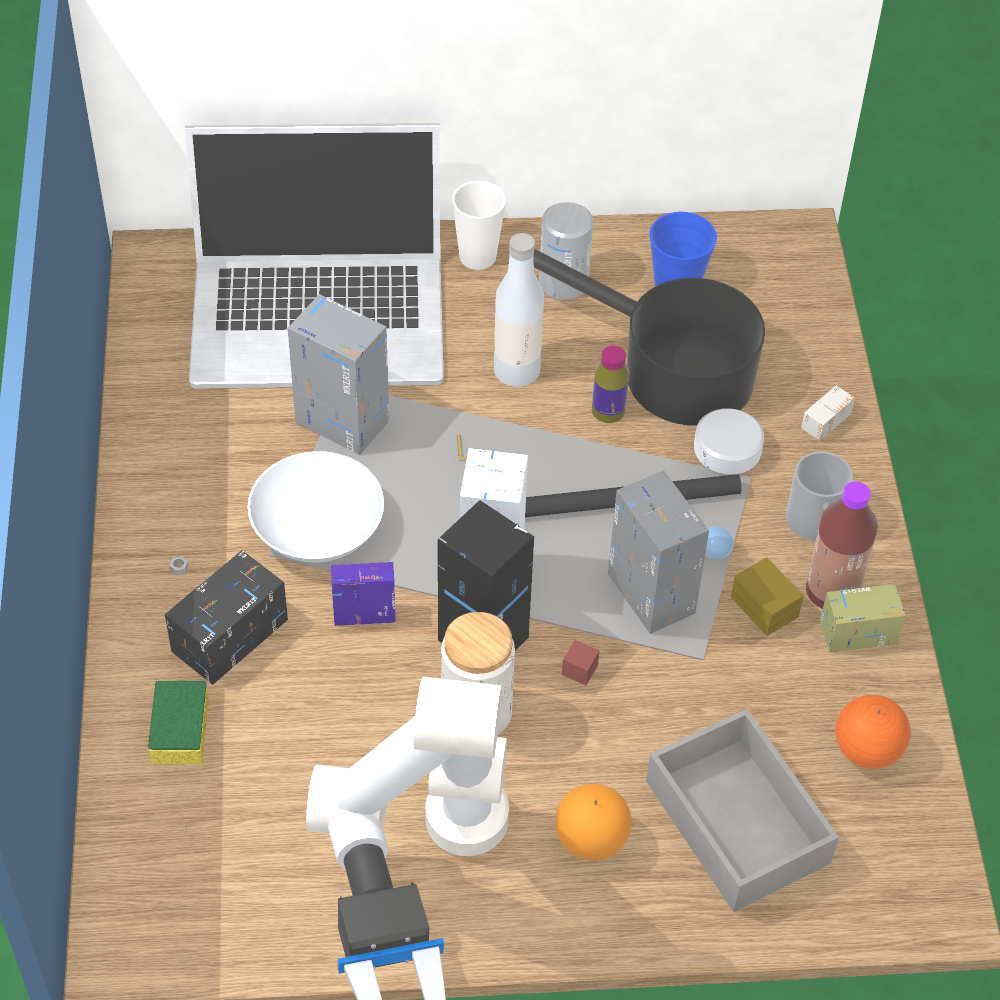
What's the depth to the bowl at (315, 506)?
From the lens, the bowl at (315, 506) is about 2.60 m away.
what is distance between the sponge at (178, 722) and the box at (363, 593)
Going straight from the sponge at (178, 722) to the box at (363, 593) covers 0.26 m.
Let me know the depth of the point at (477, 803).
The range from the camera to the point at (477, 803) is 2.26 m.
